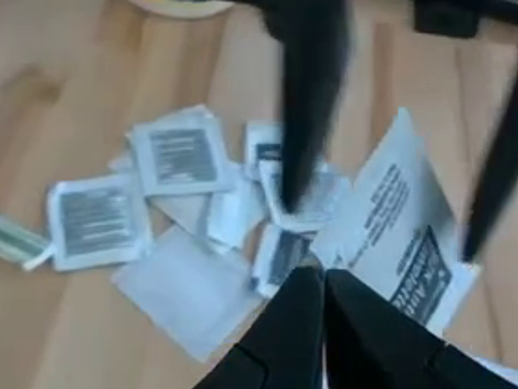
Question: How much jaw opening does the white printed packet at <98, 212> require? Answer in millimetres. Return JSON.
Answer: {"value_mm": 51}

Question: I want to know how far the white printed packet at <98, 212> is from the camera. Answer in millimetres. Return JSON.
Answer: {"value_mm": 328}

